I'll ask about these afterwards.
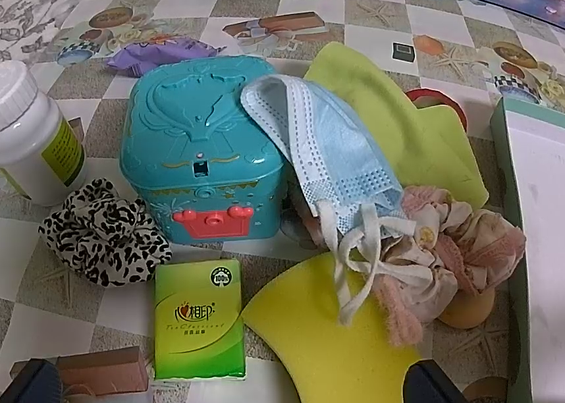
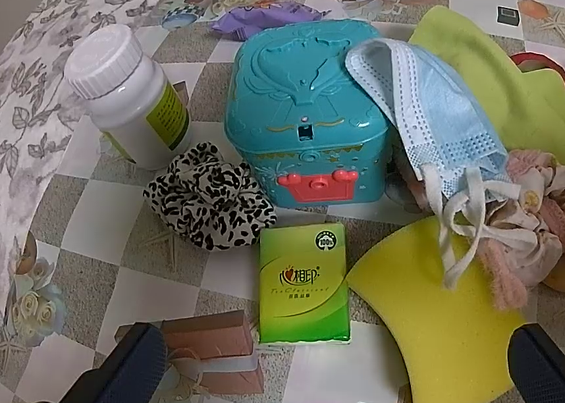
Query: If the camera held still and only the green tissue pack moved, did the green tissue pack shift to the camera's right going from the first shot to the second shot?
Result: yes
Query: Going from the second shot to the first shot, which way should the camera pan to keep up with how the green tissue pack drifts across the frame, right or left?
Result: left
